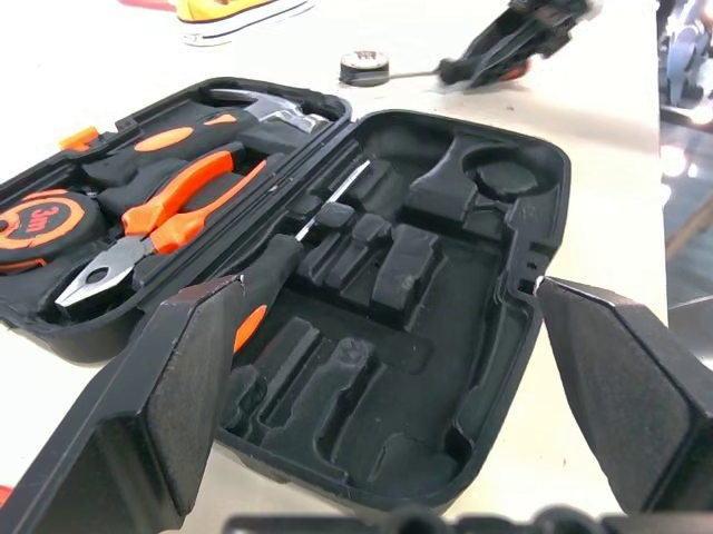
**If I'm looking through this camera, how far away is the spot at (466, 364)?**
About 18.9 cm

**depth of the spot at (487, 335)**
About 19.1 cm

**Q: distance between the spot at (466, 364) and the spot at (487, 335)?**
About 1.6 cm

